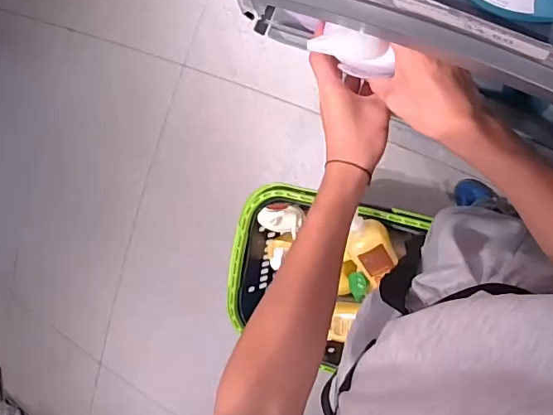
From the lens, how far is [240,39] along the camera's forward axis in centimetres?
156.8

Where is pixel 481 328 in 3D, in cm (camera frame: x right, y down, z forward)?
(13.0, 7.8, 30.0)

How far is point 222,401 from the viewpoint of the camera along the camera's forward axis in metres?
0.380

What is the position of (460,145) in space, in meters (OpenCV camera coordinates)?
(0.147, -0.050, 0.389)

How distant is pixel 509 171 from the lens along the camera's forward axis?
0.369m

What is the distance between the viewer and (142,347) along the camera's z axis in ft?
5.783

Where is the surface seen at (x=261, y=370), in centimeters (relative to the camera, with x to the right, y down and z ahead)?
(-1.2, 12.8, 38.8)

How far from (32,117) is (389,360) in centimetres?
201.4

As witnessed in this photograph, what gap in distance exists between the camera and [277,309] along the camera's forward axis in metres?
0.407

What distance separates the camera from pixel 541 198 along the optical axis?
0.358m

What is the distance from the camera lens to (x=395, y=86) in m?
0.415

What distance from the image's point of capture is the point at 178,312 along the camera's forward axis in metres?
1.691

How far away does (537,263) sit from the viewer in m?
0.428
